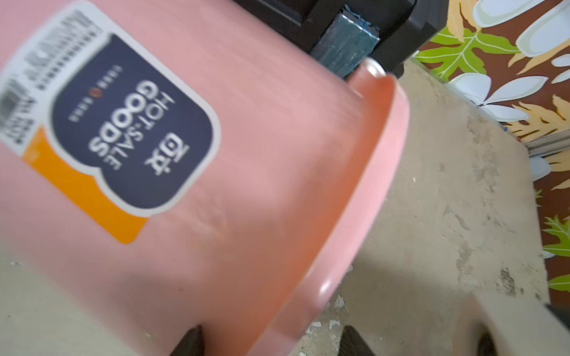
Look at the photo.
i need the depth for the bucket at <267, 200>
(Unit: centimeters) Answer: Approx. 9 centimeters.
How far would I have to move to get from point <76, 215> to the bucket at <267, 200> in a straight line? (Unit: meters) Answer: Approx. 0.06 meters.
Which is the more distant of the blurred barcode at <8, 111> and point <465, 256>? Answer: Point <465, 256>.
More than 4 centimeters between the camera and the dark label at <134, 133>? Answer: Yes.
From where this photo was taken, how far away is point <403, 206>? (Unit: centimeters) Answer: Approx. 42 centimeters.
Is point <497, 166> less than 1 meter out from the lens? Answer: Yes.
